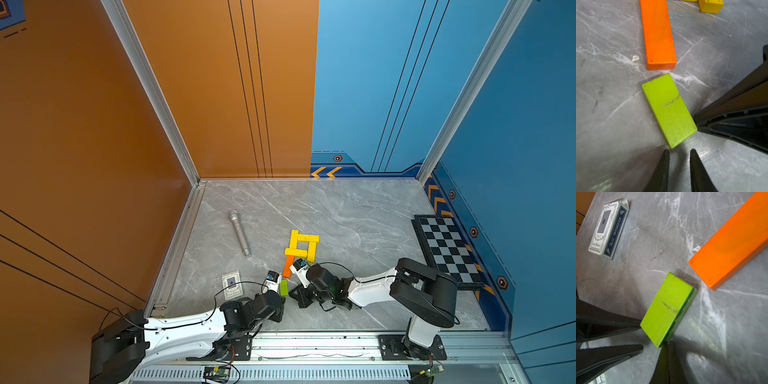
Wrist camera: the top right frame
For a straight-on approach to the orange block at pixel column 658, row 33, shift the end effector 2.3 centimeters to the left and 9.0 centimeters up.
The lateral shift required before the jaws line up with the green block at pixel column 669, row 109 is 1.0 centimeters to the left.
